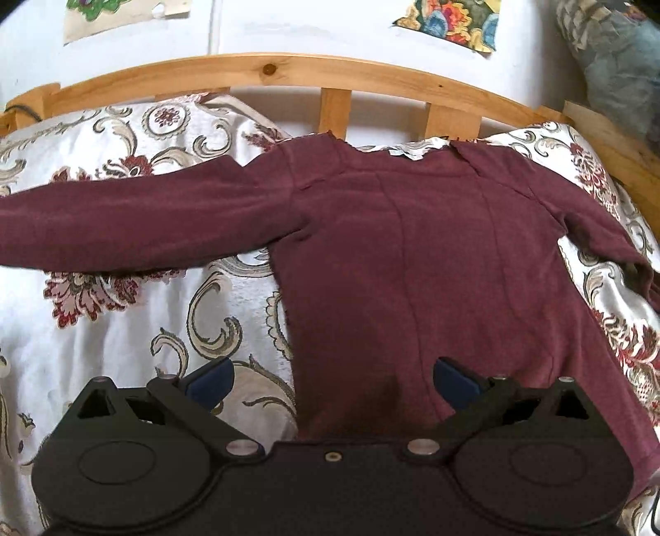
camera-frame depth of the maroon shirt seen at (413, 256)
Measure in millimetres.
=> The camera is 281mm from the maroon shirt seen at (413, 256).
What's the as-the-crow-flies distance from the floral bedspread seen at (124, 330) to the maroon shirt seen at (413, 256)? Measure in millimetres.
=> Roughly 252mm.
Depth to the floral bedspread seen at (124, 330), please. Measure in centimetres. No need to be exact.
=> I'd say 19cm.
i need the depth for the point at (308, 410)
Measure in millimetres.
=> Approximately 182mm.
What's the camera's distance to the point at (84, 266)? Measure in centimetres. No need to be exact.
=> About 18cm.
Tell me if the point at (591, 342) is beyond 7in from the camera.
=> Yes.
